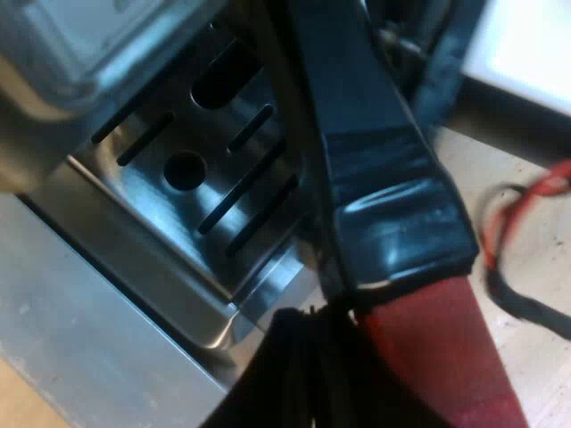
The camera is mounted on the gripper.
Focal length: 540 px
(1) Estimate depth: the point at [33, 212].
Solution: 23.5 centimeters
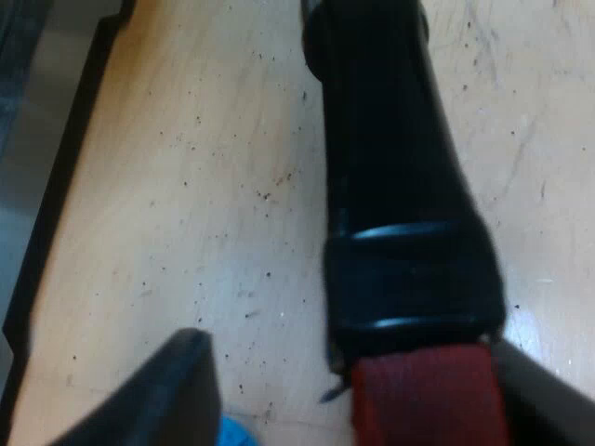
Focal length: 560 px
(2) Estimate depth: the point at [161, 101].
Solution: 28.3 centimeters
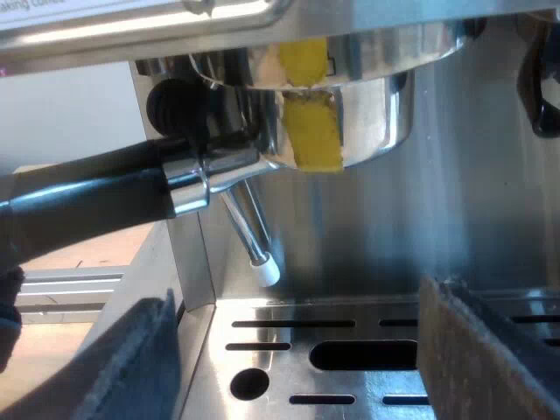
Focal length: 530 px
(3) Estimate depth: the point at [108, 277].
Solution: 41.0 centimeters
